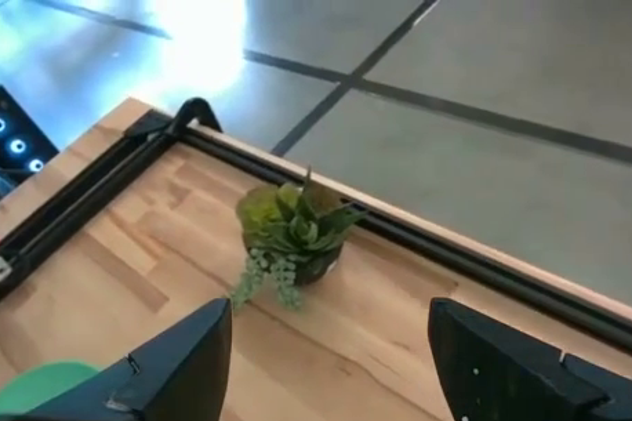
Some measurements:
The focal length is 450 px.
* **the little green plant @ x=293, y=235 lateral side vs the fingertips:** left
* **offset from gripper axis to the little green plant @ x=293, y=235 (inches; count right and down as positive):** [-0.5, 2.8]
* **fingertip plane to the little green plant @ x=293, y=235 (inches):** 10.6
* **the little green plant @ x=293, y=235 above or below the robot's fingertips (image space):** above
